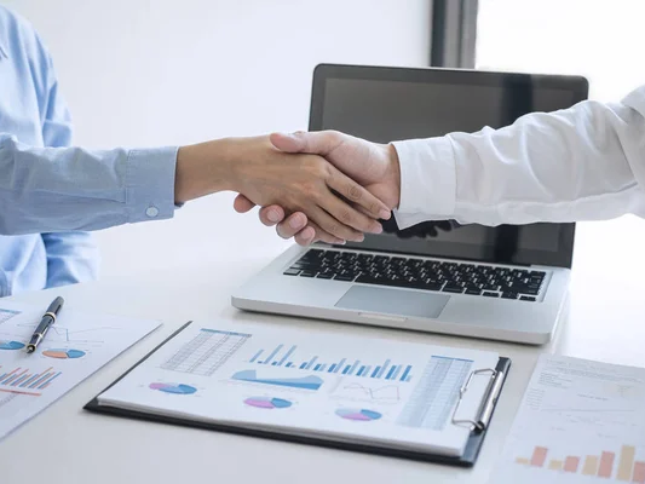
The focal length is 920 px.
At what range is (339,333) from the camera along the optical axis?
3.68 feet

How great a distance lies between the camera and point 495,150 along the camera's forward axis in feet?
4.04

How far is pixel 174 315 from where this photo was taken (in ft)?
3.89

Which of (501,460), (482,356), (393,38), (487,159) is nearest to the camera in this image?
(501,460)

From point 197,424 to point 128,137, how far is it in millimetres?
1435

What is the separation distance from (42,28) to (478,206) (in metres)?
1.16

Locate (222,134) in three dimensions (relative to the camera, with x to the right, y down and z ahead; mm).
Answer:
(-270, -288, 2471)

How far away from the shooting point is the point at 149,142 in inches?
88.7

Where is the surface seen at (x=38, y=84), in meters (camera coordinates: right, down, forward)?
(-0.49, -0.27, 1.58)

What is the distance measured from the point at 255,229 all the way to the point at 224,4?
0.65 m

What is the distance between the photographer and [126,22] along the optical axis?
2148 millimetres

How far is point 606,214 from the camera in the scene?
4.07ft

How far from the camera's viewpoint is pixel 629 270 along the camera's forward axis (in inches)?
108

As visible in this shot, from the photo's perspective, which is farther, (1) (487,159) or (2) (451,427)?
(1) (487,159)

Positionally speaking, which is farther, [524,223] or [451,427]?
[524,223]

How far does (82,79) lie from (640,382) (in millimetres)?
1499

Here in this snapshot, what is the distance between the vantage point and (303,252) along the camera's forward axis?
140cm

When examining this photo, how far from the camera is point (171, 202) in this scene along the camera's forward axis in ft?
4.19

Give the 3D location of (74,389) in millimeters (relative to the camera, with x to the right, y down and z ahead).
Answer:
(-259, 153, 958)

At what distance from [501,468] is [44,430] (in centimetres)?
43

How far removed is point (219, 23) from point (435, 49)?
0.91 meters

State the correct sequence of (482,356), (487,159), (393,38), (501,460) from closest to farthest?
(501,460)
(482,356)
(487,159)
(393,38)

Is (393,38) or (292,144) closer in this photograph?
(292,144)
